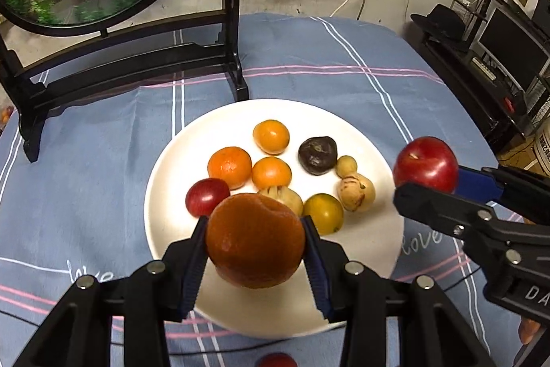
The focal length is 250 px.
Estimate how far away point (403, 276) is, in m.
0.202
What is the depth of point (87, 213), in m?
0.222
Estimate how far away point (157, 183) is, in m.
0.224
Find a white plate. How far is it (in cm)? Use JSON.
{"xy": [279, 311], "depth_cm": 17.7}
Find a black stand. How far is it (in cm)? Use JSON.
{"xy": [74, 85], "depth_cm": 28.6}
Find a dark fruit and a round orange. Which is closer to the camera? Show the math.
Dark fruit: at (317, 152), depth: about 25.9 cm
Round orange: at (270, 170), depth: about 23.0 cm
Compare the depths: 23.0 < 25.9
Closer: round orange
